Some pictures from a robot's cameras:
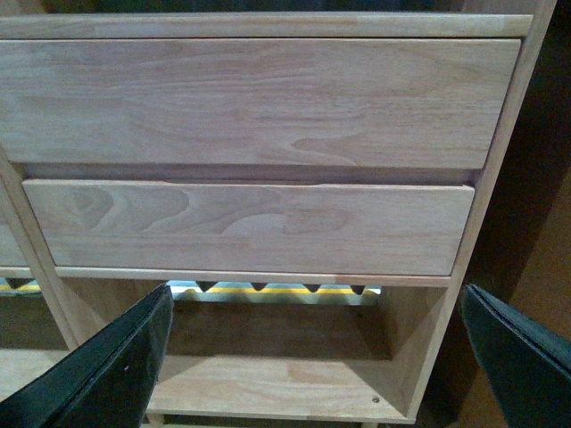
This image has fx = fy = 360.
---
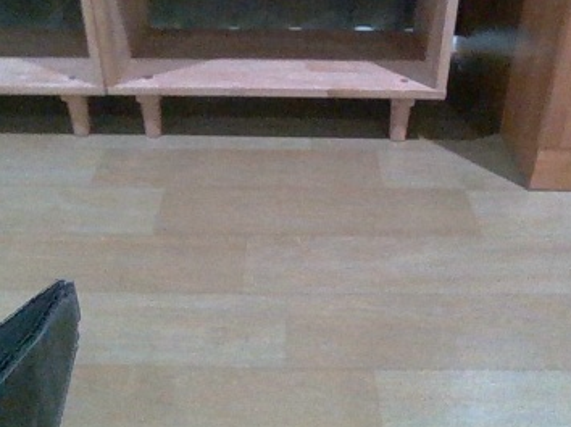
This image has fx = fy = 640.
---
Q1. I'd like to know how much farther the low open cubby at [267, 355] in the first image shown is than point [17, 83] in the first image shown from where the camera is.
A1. The gap is 41.0 cm.

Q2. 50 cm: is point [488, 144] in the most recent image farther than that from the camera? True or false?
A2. true

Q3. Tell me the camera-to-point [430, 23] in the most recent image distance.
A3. Roughly 112.2 cm from the viewpoint.

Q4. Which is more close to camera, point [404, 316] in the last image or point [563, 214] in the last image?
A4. Pretty sure it's point [404, 316] in the last image.

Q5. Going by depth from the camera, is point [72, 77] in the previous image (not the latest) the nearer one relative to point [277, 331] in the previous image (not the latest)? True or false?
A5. true

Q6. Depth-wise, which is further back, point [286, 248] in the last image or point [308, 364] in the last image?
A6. The more distant is point [286, 248] in the last image.

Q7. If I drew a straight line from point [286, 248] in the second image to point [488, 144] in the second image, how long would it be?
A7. ~46.6 cm

